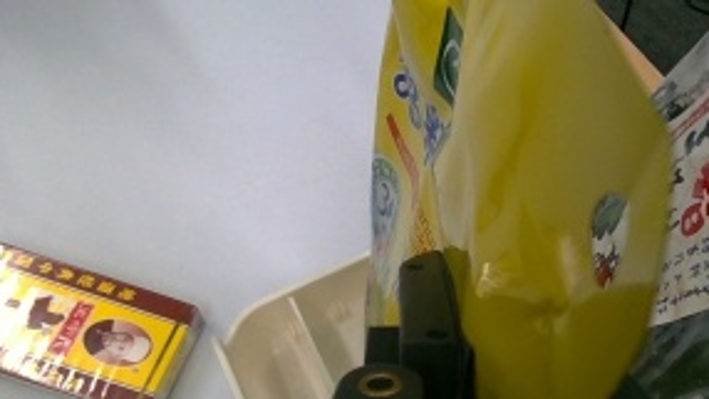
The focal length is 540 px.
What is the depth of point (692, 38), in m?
1.585
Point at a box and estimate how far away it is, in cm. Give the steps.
Location: (26, 315)
Opposite edges: (31, 381), (69, 266)
Size in the image = √((69 - 31)² + (381 - 266)²) = 121 px
True size ≈ 5.8 cm
Depth = focal length · true size / size in the image = 540 · 5.8 / 121 = 25.9 cm
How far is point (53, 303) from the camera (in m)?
0.264
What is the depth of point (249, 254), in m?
0.318
